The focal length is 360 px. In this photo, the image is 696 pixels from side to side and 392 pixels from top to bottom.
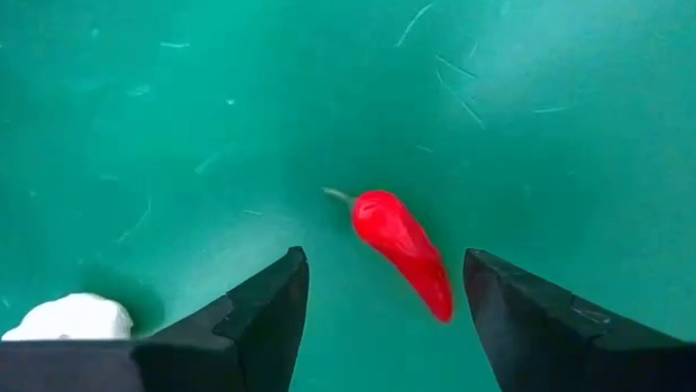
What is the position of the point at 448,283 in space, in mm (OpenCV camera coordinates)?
(33, 29, 119)

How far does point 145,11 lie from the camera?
115mm

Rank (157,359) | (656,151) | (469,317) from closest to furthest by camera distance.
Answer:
(157,359), (656,151), (469,317)

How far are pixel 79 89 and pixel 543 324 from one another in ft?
0.50

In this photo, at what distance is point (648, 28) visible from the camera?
9.8cm

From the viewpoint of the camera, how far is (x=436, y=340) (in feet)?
0.43

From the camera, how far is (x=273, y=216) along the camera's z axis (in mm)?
128

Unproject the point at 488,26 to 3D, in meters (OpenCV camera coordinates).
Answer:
(0.040, -0.048, 0.103)

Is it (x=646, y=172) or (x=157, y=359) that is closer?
(x=157, y=359)

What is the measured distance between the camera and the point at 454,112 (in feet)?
0.36

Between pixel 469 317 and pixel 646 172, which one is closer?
pixel 646 172

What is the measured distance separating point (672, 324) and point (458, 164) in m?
0.09

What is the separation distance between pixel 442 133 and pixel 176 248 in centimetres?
10.4

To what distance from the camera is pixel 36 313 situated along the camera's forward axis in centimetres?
12.8

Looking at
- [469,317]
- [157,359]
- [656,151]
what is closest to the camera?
[157,359]

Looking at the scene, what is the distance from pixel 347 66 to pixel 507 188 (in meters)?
0.06

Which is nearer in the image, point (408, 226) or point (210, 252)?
point (408, 226)

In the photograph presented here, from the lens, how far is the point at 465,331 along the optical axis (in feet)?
0.43

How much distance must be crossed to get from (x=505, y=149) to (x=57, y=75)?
0.15m

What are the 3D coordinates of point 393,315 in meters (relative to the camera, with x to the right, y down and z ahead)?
(0.017, 0.043, 0.132)

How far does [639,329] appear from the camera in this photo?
0.195 feet

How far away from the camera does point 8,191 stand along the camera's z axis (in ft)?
0.46

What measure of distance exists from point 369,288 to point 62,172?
4.74 inches
